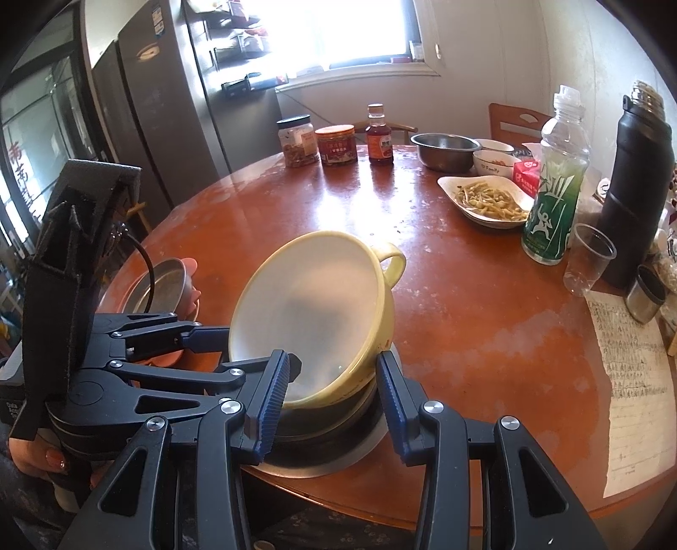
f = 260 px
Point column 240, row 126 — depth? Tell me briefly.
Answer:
Somewhere near 102.2 cm.
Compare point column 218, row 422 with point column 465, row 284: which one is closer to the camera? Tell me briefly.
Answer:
Point column 218, row 422 is closest.
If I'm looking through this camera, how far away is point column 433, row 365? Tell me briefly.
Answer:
Looks like 21.3 cm.
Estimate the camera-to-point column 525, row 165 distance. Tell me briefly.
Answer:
Point column 525, row 165 sits about 33.2 cm away.
